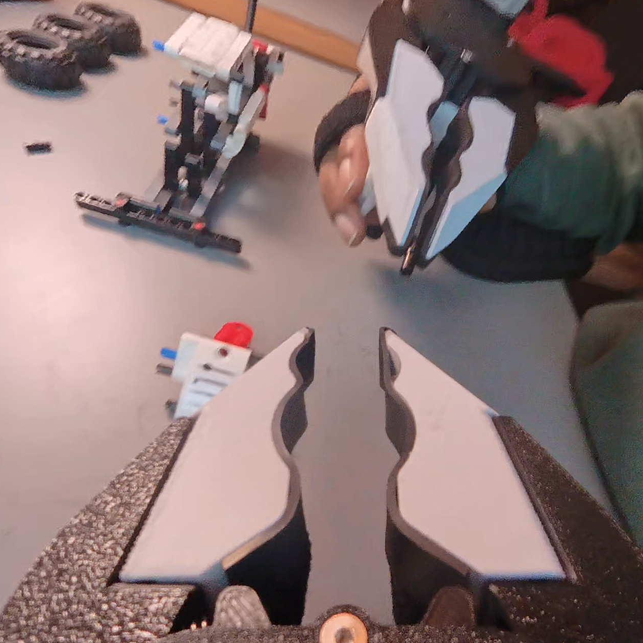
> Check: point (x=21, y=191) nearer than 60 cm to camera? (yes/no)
Yes
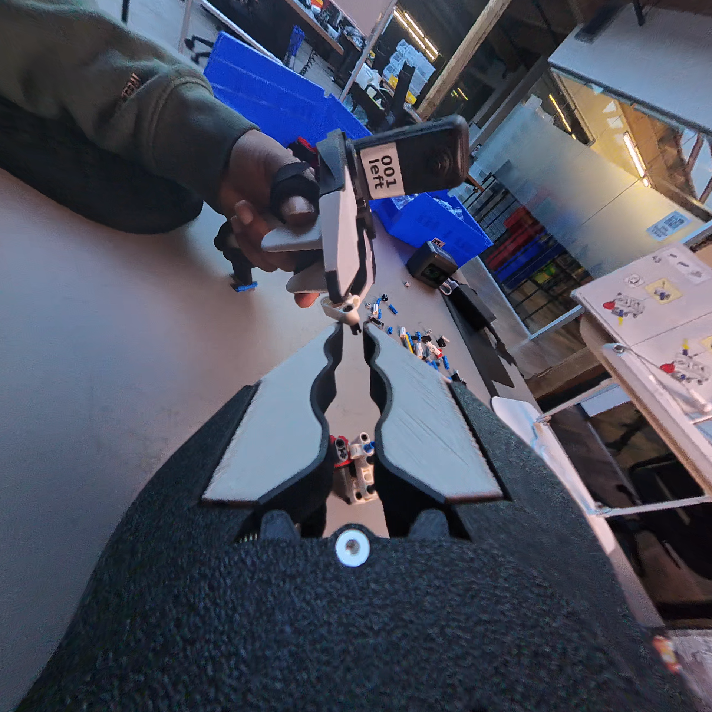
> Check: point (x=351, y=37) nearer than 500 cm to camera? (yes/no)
Yes
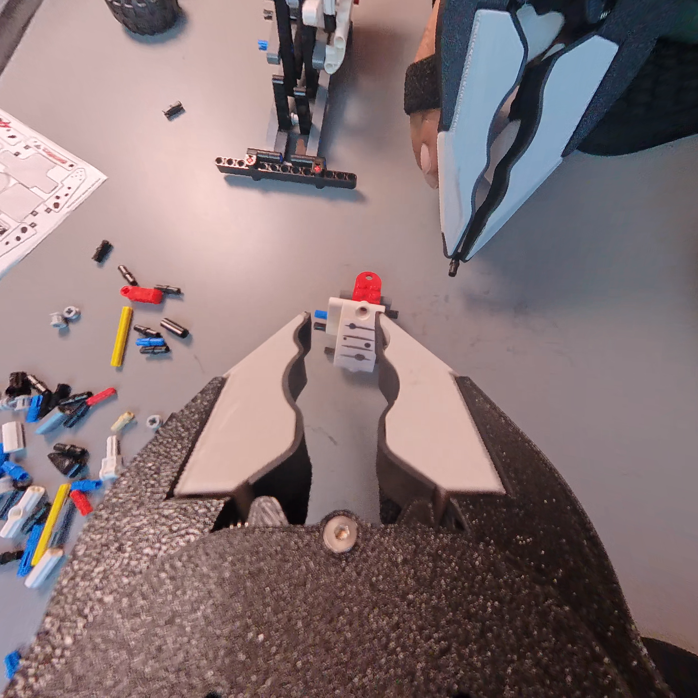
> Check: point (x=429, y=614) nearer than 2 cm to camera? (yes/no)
No
